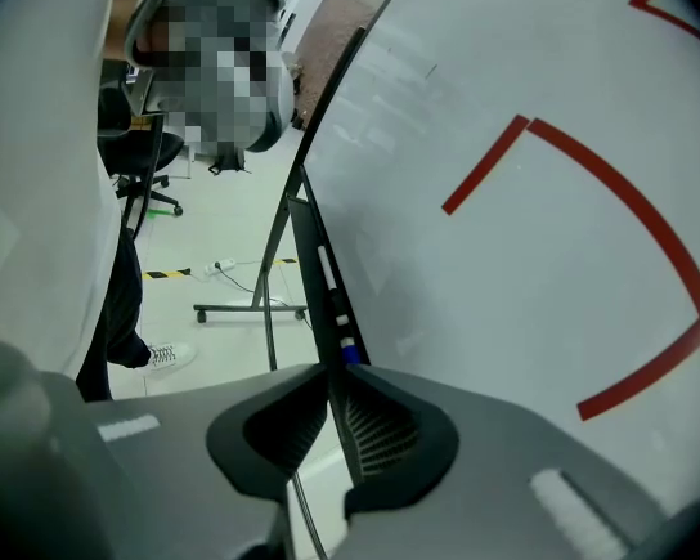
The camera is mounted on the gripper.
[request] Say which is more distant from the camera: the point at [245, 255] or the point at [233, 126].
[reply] The point at [245, 255].
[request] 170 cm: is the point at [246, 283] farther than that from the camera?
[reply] No.
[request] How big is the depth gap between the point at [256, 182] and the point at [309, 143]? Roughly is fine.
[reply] 110 cm.
